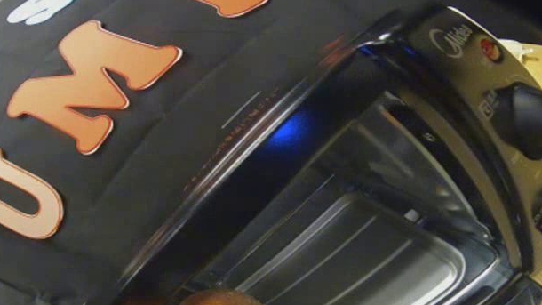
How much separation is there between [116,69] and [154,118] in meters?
0.139

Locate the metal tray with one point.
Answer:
(349, 271)

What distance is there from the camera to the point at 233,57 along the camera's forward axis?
0.521m

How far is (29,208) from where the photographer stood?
45.4cm

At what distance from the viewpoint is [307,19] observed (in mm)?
532

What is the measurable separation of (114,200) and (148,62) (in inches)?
12.86

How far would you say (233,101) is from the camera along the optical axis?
536 millimetres

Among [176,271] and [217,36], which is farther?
[217,36]

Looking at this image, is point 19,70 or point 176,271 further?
point 19,70

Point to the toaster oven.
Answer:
(430,192)

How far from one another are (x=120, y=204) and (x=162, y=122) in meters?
0.214

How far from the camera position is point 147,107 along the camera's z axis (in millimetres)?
501

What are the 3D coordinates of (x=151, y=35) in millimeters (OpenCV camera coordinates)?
(-207, -275, 473)

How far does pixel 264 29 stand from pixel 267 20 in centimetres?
2.7

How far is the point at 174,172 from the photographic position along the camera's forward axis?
1.755 ft

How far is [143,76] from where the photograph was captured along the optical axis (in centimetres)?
48.7

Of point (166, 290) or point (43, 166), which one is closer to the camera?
point (166, 290)

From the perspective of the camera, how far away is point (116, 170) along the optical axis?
19.97 inches

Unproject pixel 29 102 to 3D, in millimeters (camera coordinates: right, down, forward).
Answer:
(-472, -162, 427)
